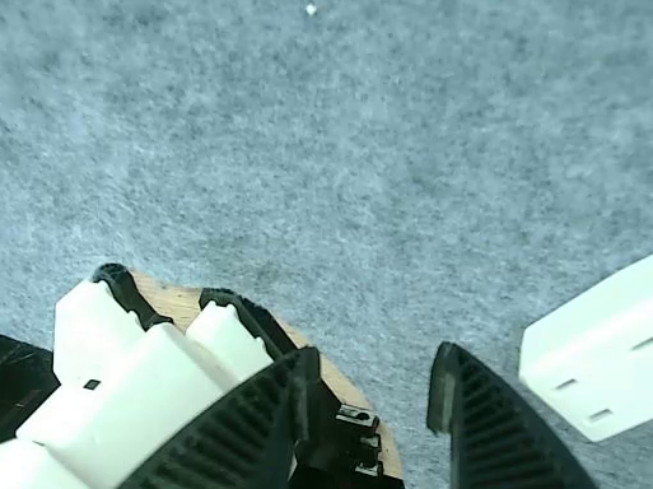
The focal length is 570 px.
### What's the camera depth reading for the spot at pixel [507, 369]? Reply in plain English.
Roughly 6.7 inches from the viewpoint.

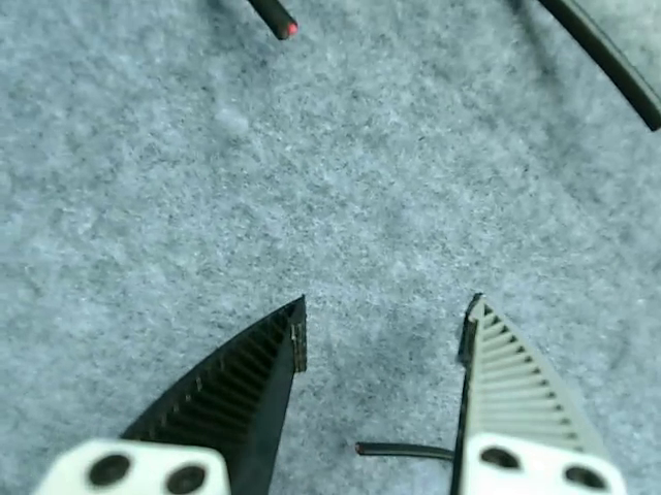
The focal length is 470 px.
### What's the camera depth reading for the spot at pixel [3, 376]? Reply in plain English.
Roughly 5.5 inches from the viewpoint.

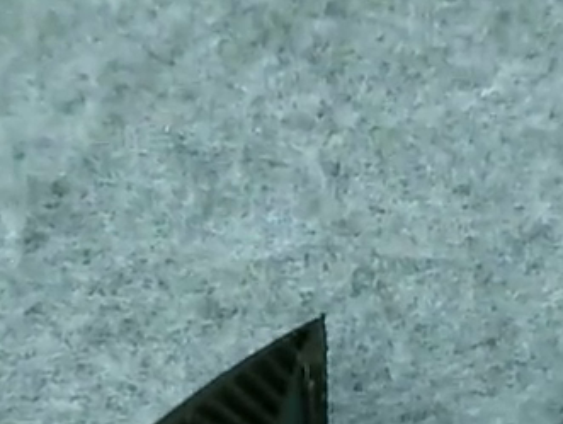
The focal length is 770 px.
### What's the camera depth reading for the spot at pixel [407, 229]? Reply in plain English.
Roughly 5.1 inches from the viewpoint.

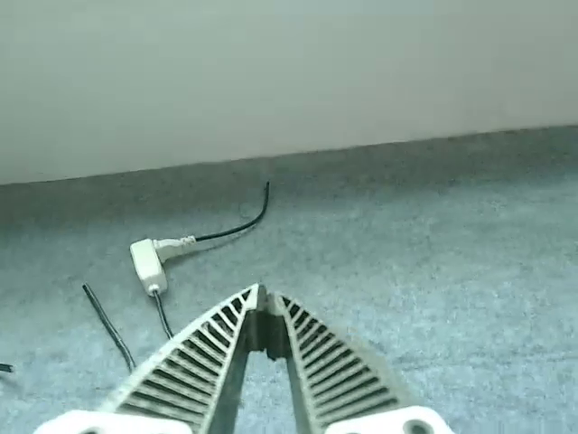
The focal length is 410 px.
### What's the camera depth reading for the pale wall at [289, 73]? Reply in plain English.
Roughly 17.8 inches from the viewpoint.

